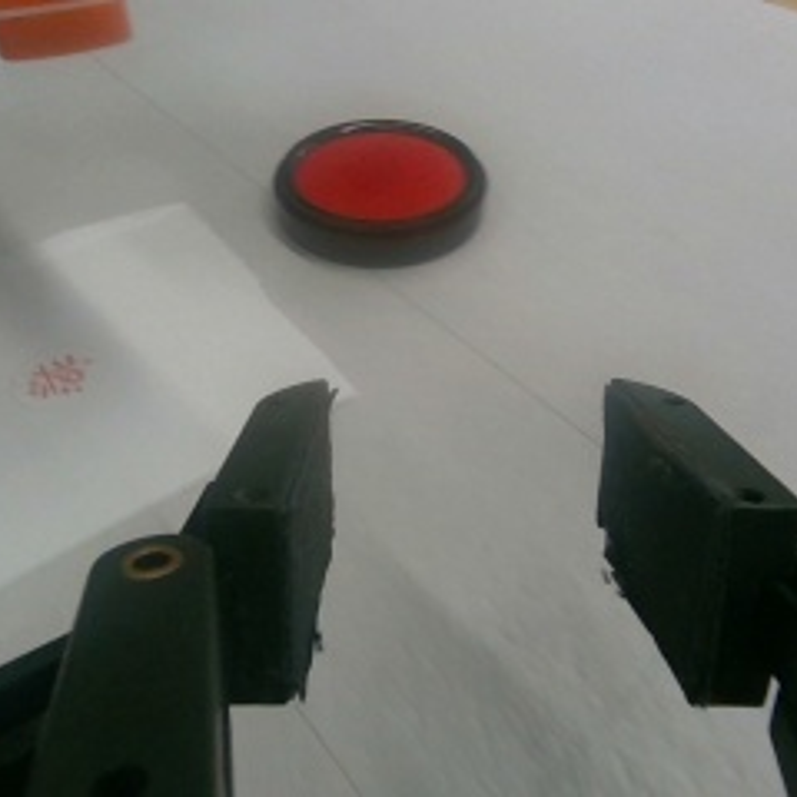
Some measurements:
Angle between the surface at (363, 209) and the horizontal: 2 degrees
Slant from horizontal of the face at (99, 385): 0 degrees
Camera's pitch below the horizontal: 48 degrees
